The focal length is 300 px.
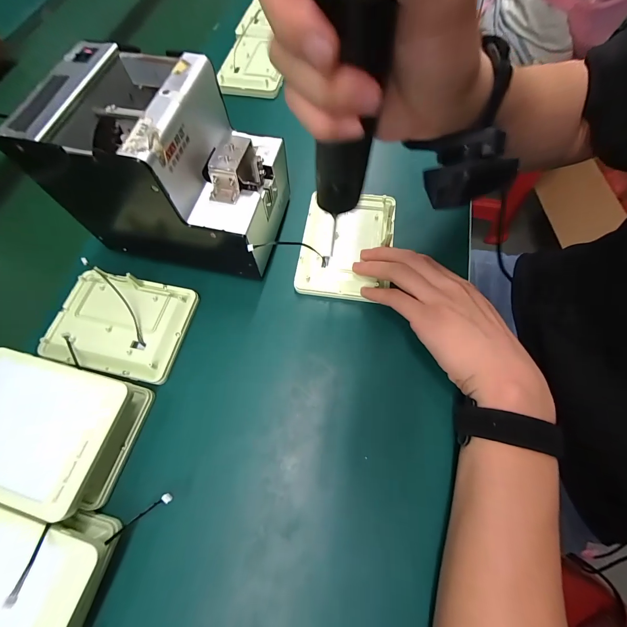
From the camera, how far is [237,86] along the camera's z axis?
450 millimetres

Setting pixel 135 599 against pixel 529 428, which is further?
pixel 135 599

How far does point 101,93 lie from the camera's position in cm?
26.4

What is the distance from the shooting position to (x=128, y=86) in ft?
0.906

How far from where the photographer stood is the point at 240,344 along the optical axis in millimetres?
308

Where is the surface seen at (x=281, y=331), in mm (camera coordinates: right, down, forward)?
(-33, 19, 314)

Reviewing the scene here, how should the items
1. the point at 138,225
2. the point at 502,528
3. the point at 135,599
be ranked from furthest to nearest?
the point at 138,225
the point at 135,599
the point at 502,528

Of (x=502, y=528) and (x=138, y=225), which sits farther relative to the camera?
(x=138, y=225)

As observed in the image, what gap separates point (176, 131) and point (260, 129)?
12.57 inches

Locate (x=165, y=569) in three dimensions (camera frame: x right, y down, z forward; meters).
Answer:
(-0.113, 0.195, 0.229)

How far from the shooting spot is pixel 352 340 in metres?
0.307

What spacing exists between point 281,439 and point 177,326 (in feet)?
0.493

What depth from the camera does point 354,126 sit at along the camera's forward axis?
0.150m

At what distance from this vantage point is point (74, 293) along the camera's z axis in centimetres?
31.7

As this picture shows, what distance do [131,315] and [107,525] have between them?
0.179 meters

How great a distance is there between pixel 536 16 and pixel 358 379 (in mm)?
940

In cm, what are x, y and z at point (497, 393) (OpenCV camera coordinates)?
(13.2, 5.8, 21.6)

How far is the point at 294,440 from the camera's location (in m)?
0.265

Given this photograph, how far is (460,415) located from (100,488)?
29.9 cm

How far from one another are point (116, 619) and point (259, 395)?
0.189 m

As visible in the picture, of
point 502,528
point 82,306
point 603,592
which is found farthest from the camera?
point 603,592

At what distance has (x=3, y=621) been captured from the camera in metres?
0.239

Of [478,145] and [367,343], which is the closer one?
[478,145]
